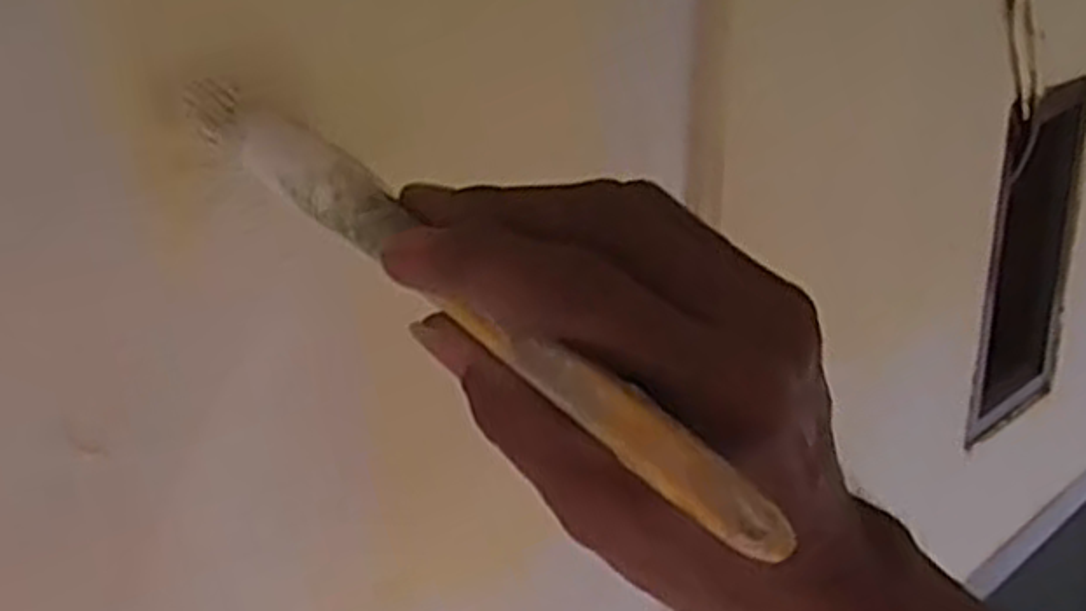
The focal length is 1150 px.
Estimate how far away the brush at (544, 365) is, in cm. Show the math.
Edges: (198, 86), (792, 548)
Real size across the line of sight ≈ 16.9 cm
Size in the image = sqrt((792 - 198)^2 + (548 - 86)^2) = 753 px
Depth = focal length * real size / size in the image = 1150 * 16.9 / 753 = 25.8 cm
